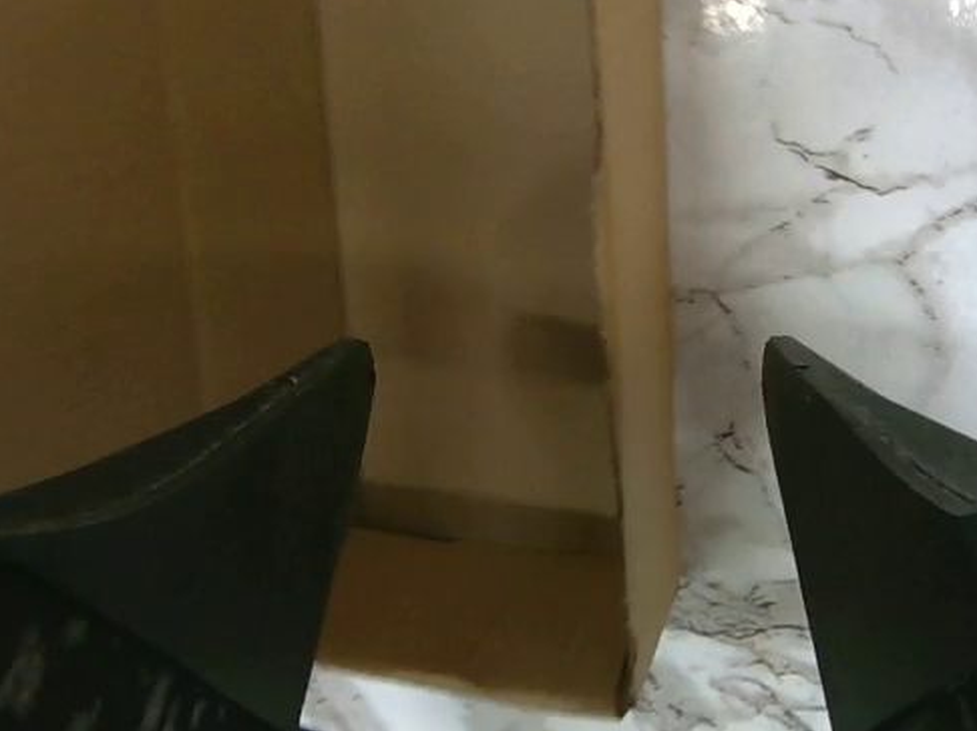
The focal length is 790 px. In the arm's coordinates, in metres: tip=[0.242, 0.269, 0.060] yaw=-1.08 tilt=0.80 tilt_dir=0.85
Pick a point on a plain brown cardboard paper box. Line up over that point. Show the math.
Plain brown cardboard paper box: pixel (306, 41)
Spot straight below the gripper: (630, 314)
Error right in the picture ≈ -0.080 m
Error up in the picture ≈ 0.067 m
Picture right, in the arm's axes = (cos(yaw), sin(yaw)) = (cos(-1.08), sin(-1.08)) = (0.471, -0.882)
Picture up, in the arm's axes = (-sin(yaw), cos(yaw)) = (0.882, 0.471)
Move = error right × picture right + error up × picture up = -0.080 × (0.471, -0.882) + 0.067 × (0.882, 0.471) = (0.021, 0.102) m
New position = tip + move = (0.242, 0.269) + (0.021, 0.102) = (0.263, 0.371) m
Distance to move = √(0.021² + 0.102²) = 0.104 m
Lined up to begin with (within 0.02 m)? 0.104 ≥ 0.02, so no
